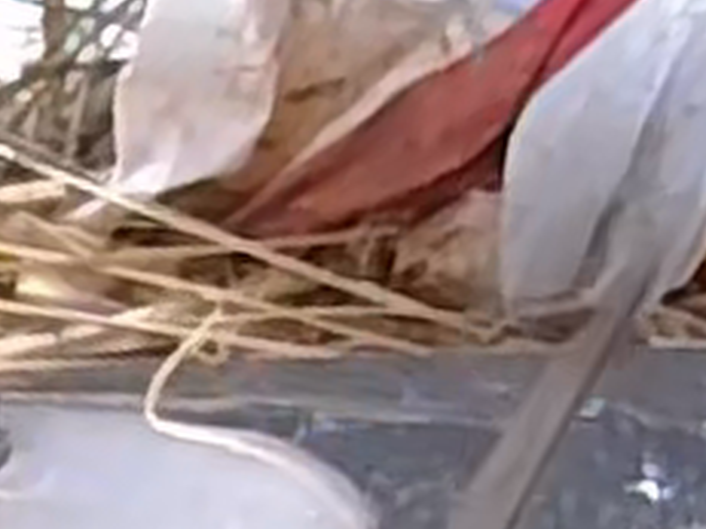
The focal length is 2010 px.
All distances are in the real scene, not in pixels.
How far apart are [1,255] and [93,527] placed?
781mm

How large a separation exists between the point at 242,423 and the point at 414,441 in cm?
6.3

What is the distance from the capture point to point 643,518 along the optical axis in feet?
2.393

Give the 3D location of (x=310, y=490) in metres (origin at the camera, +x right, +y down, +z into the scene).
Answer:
(-0.015, 0.080, 0.721)

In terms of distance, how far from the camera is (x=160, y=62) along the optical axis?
132.8 cm

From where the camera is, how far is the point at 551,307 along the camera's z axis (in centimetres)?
137.3

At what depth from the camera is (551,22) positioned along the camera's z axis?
48.58 inches

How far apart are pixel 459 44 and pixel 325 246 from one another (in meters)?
0.187

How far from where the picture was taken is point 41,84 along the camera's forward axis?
1532 millimetres

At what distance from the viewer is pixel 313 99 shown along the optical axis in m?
1.409

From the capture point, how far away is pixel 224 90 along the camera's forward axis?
1.352 metres

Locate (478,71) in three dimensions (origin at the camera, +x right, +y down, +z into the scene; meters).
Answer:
(0.083, -0.127, 1.321)

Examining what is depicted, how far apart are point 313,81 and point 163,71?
11.5 centimetres

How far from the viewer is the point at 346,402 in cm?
76.7

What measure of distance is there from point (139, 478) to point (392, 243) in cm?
75.3

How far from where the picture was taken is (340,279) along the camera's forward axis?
1.409 metres

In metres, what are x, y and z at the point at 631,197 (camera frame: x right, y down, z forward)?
(0.181, -0.044, 1.314)

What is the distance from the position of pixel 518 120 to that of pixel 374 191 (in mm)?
127
